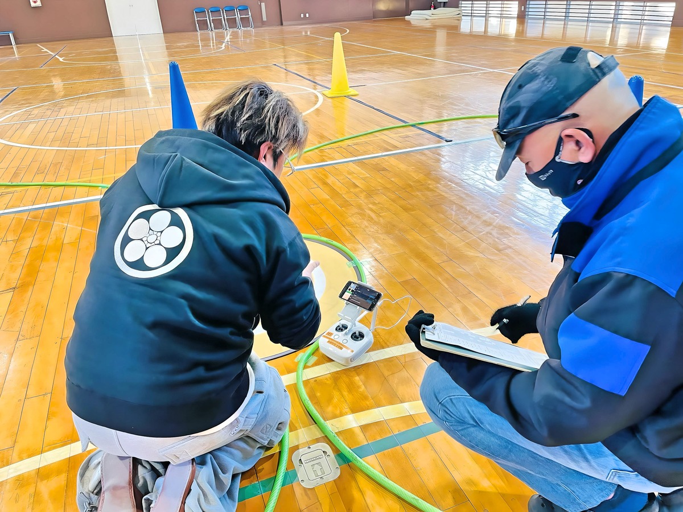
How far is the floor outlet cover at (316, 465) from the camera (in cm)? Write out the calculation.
Endpoints: (296, 472), (335, 457)
True size ≈ 16.4 cm
Size in the image = √((335 - 296)² + (472 - 457)²) = 42 px
Focal length ≈ 440 px
Depth = focal length × true size / size in the image = 440 × 16.4 / 42 = 171.8 cm
